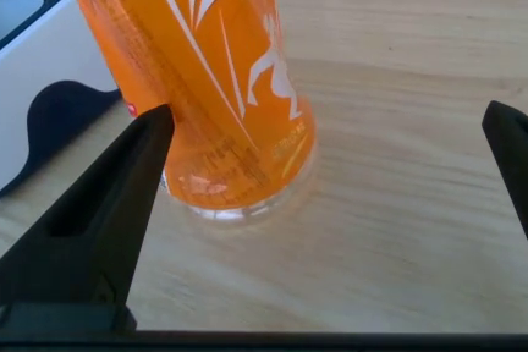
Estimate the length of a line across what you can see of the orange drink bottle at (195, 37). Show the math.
Physical size ≈ 5.3 cm
Endpoints: (115, 77), (274, 0)
Apparent size = sqrt((274 - 115)^2 + (77 - 0)^2) = 177 px
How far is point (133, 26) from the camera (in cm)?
10.3
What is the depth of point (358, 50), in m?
0.24
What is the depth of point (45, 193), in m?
0.20
